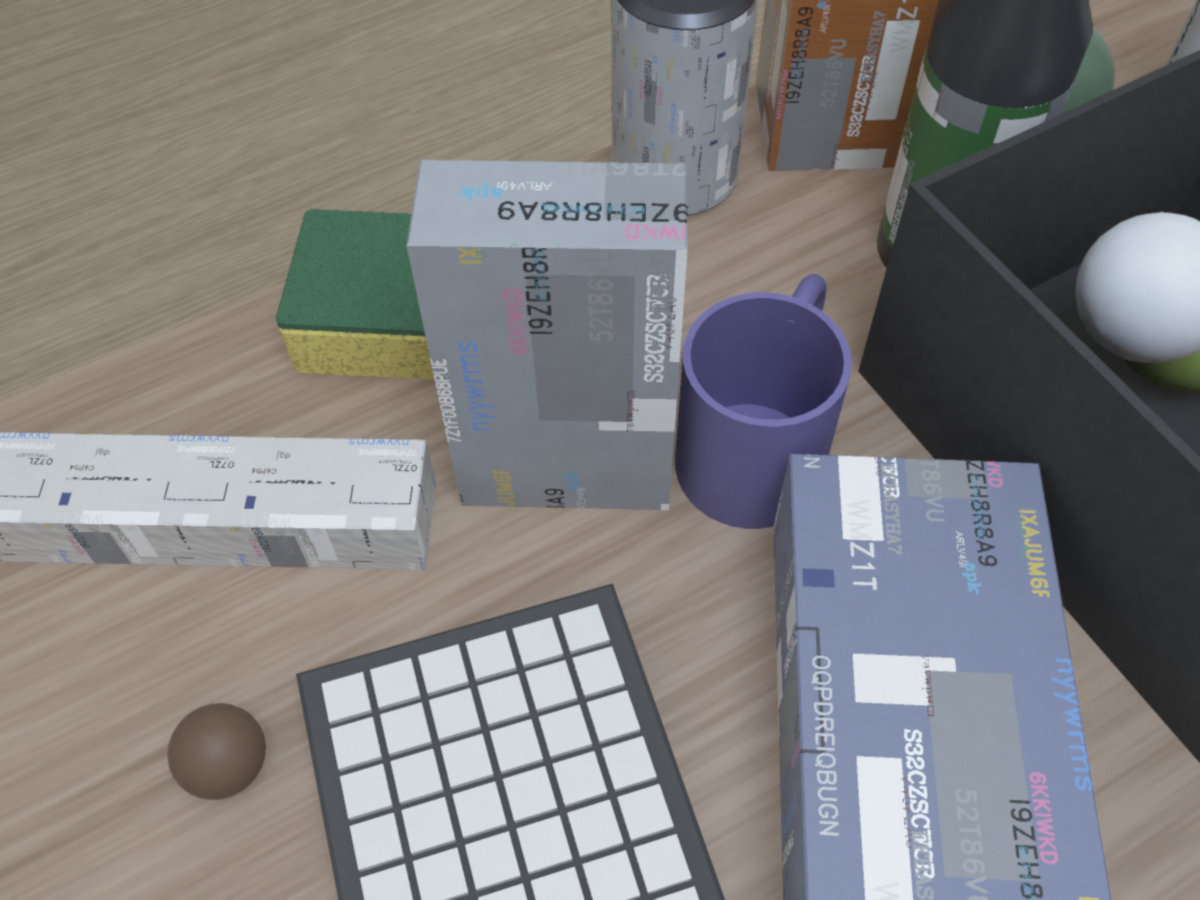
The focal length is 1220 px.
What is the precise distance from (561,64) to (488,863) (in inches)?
61.57

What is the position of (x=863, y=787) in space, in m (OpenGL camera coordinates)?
(0.087, -0.111, -0.401)

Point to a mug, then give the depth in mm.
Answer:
(759,380), 538 mm

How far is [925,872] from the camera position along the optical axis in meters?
0.386

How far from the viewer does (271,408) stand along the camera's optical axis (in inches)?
22.10

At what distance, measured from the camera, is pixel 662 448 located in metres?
0.488

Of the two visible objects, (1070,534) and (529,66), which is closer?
(1070,534)

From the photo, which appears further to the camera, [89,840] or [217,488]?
[217,488]

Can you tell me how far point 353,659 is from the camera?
18.84 inches

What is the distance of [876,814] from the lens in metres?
0.397

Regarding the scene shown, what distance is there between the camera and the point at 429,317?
1.388 ft

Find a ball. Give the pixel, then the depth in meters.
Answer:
(216, 751), 0.439 meters

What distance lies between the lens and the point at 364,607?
0.506 m

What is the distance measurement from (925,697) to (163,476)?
310 millimetres

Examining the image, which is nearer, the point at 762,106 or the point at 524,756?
the point at 524,756

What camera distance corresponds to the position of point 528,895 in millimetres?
429

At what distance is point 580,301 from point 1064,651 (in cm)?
20.8

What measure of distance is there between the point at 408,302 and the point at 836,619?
238 mm

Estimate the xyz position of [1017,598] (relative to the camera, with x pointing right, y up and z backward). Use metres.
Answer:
(0.150, -0.053, -0.438)
